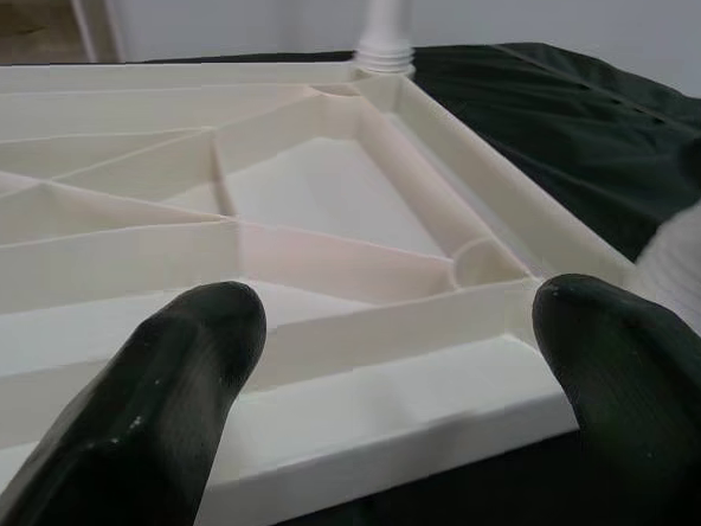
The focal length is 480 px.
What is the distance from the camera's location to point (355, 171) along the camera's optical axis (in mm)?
283

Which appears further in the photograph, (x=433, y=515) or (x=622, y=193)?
(x=622, y=193)

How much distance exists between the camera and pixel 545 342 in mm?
97

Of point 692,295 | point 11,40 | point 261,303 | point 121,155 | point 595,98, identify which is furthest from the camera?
point 11,40

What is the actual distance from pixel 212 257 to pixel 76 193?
6.2 cm

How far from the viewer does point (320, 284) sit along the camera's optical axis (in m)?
0.19

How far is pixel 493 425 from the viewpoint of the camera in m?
0.14

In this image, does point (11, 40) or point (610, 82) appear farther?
point (11, 40)

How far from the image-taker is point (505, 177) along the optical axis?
0.24 metres

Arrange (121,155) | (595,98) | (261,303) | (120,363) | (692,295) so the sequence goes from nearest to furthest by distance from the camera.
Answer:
(120,363), (261,303), (692,295), (121,155), (595,98)

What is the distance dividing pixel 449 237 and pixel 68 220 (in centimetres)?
16.0

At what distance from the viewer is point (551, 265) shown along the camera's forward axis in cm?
20.4

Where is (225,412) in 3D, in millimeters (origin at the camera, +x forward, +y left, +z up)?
(87, 23, -27)

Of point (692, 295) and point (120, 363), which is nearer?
point (120, 363)

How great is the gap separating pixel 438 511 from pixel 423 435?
0.02 m

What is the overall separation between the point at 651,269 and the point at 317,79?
0.25m

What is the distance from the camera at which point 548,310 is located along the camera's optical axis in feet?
0.31

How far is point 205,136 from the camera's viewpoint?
24.9cm

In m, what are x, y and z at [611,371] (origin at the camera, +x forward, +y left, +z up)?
(0.075, -0.041, -0.017)

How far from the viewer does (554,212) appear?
0.21 meters

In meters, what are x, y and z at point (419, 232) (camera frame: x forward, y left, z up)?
(0.230, -0.033, 0.014)

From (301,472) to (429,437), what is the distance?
36mm
